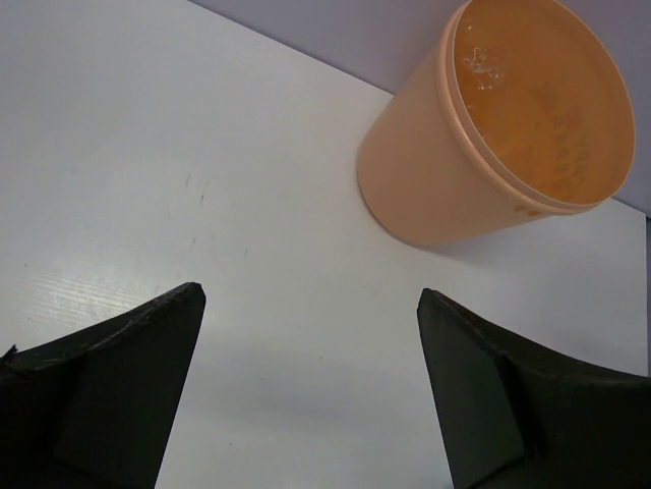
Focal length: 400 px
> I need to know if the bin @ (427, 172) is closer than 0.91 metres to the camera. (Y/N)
Y
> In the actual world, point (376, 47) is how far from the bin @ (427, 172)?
0.24 metres
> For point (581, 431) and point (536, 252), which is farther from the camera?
point (536, 252)
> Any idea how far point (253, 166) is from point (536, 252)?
0.48 metres
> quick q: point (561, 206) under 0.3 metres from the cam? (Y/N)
N
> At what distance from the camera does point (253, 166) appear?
0.52 metres
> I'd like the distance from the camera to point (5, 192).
0.42 metres
